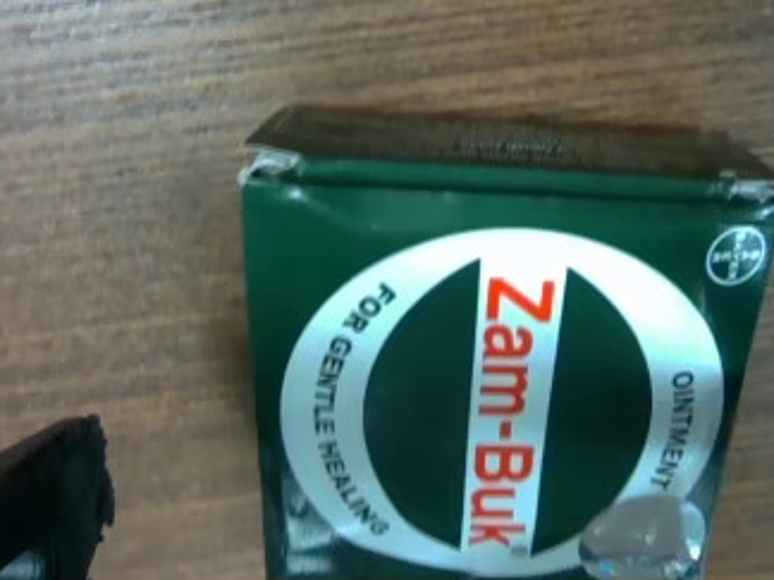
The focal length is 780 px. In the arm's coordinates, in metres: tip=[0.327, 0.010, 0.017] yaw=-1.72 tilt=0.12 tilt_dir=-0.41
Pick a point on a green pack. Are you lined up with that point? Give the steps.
Green pack: at (510, 268)
Going straight down, the gripper lands at: (479, 443)
Error right in the picture ≈ 0.003 m
Error up in the picture ≈ 0.025 m
Picture right, in the arm's axes = (cos(yaw), sin(yaw)) = (cos(-1.72), sin(-1.72)) = (-0.149, -0.989)
Picture up, in the arm's axes = (-sin(yaw), cos(yaw)) = (0.989, -0.149)
Move = error right × picture right + error up × picture up = 0.003 × (-0.149, -0.989) + 0.025 × (0.989, -0.149) = (0.024, -0.007) m
Target = tip + move = (0.327, 0.010) + (0.024, -0.007) = (0.351, 0.003) m
Length of the move = √(0.024² + (-0.007)²) = 0.025 m
Lined up (within 0.02 m)? 0.025 ≥ 0.02, so no
